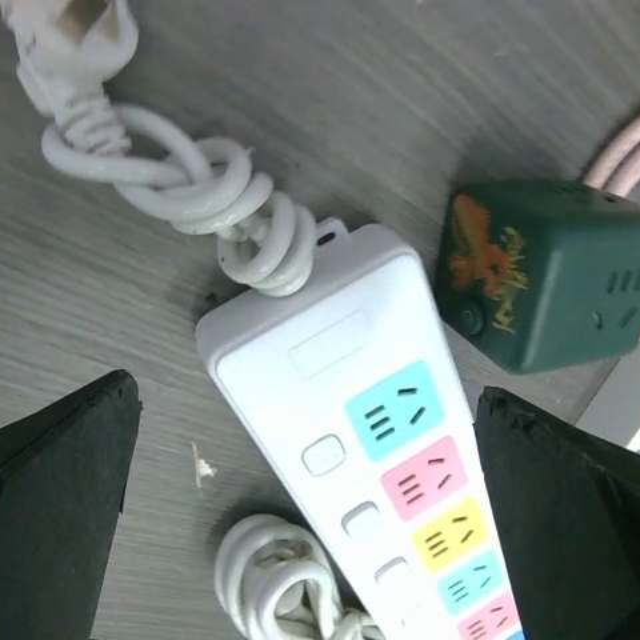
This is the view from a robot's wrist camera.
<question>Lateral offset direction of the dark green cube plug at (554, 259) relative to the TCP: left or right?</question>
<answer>Right</answer>
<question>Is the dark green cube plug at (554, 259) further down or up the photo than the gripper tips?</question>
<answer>Up</answer>
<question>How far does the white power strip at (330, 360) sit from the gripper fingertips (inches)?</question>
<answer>1.8 inches</answer>
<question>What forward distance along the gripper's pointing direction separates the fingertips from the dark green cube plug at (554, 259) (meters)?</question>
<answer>0.047 meters</answer>
